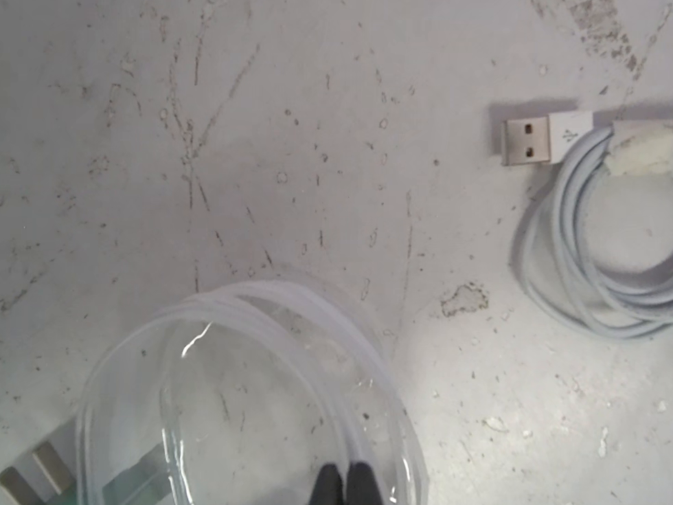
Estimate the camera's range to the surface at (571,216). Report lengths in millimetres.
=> Somewhere near 132mm.
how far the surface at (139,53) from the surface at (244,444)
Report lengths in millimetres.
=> approx 120mm
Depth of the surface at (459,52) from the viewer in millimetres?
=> The surface at (459,52) sits about 134mm away.
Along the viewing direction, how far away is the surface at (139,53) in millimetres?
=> Roughly 144mm.
